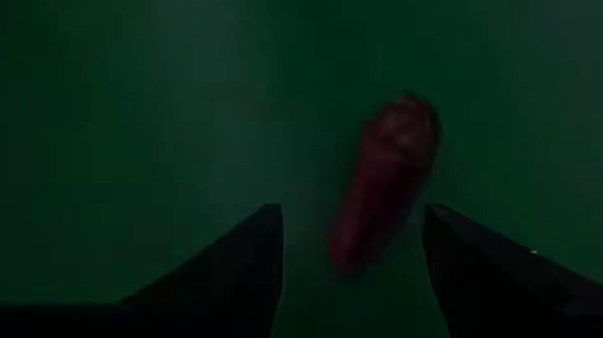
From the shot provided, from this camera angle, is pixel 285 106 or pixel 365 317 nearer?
pixel 365 317

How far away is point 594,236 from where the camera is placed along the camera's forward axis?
0.425 ft

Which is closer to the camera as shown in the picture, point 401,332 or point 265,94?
point 401,332

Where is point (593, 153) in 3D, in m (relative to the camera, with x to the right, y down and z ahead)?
(0.101, -0.005, 0.138)

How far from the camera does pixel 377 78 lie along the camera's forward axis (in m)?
0.150

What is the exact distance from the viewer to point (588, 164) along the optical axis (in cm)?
13.7

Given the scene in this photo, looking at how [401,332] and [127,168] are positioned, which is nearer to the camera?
[401,332]

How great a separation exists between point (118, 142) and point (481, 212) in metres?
0.127

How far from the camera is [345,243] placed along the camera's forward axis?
0.122 meters

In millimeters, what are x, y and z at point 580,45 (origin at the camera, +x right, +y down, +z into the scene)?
(108, -48, 152)

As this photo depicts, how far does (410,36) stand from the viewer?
0.516 ft

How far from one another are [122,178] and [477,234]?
0.116 m

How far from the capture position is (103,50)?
0.163 m

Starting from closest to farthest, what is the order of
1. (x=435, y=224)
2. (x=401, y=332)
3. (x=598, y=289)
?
(x=598, y=289) → (x=435, y=224) → (x=401, y=332)

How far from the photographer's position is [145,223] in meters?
0.140

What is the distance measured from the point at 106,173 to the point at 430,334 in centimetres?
11.9

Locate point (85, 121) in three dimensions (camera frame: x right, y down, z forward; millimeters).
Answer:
(-79, -18, 154)

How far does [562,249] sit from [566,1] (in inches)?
3.99

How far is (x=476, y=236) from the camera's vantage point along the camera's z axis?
0.083 m

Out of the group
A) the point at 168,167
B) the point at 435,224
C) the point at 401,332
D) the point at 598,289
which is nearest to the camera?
the point at 598,289

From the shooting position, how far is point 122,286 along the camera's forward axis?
13.4 centimetres

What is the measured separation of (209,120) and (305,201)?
48 mm

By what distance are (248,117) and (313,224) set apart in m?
0.047
